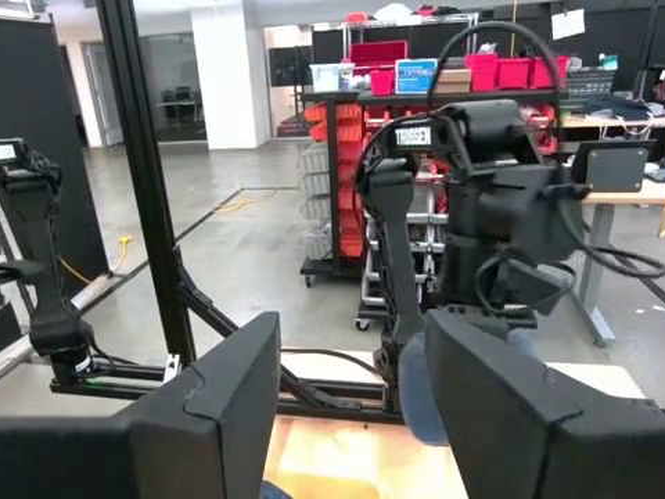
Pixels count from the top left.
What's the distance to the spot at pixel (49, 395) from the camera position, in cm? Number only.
193.6
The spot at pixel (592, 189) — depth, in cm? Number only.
213.6
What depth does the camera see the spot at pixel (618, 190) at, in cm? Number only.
212.5
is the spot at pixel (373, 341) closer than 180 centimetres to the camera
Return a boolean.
False
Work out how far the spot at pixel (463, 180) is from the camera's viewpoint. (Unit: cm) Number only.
41.0
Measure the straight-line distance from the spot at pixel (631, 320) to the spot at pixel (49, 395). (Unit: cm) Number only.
297.0
